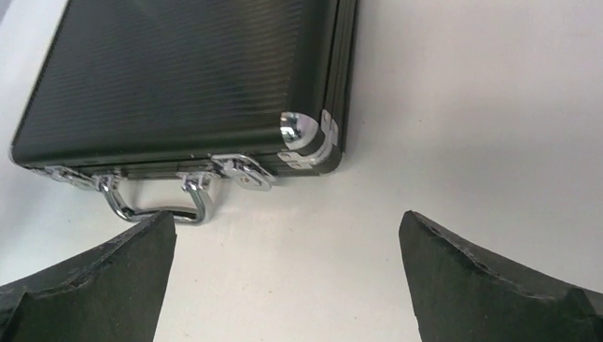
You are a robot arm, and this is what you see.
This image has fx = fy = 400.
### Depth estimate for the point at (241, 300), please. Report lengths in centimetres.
26.5 centimetres

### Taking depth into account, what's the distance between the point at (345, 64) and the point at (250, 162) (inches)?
3.6 inches

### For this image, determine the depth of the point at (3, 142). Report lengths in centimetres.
47.8 centimetres

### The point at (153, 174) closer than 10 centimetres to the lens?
nope

